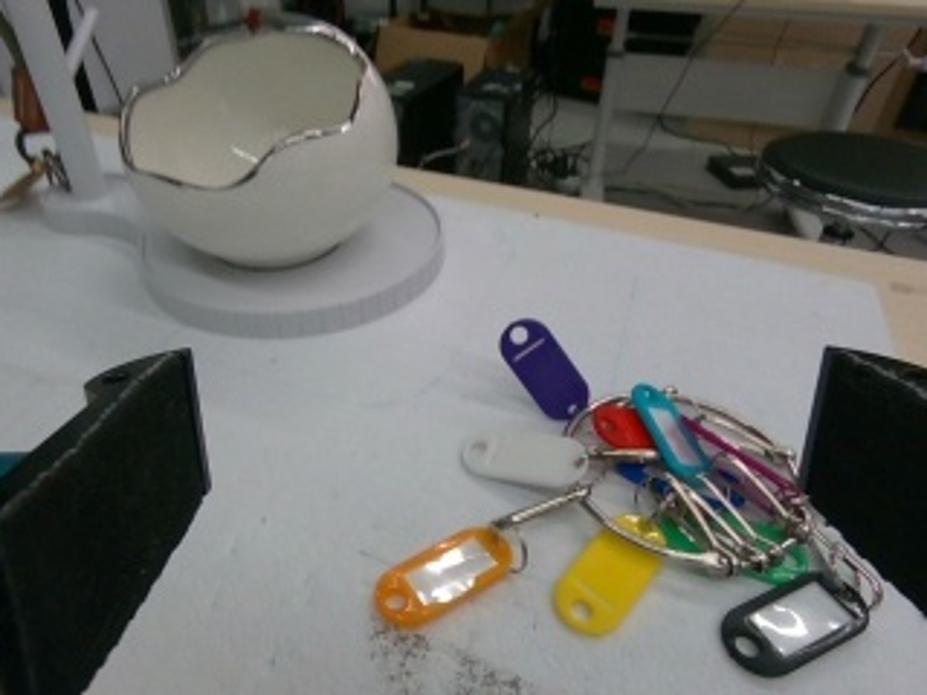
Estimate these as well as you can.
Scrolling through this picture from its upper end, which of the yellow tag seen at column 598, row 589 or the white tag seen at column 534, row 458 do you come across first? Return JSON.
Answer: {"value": "the white tag"}
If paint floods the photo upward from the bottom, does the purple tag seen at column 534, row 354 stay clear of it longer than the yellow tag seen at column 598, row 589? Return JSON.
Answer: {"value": "yes"}
